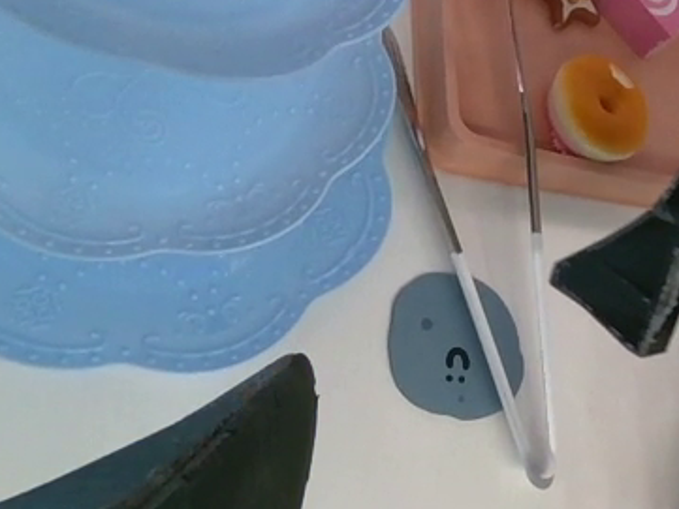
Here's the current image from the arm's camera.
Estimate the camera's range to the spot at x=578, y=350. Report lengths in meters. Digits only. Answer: 0.489
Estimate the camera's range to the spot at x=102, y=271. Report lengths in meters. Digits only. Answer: 0.431
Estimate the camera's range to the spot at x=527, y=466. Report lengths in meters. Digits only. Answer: 0.462
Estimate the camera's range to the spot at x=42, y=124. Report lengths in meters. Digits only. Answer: 0.341
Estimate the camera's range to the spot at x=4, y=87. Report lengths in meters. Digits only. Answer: 0.342
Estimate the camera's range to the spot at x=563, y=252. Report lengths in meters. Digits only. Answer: 0.502
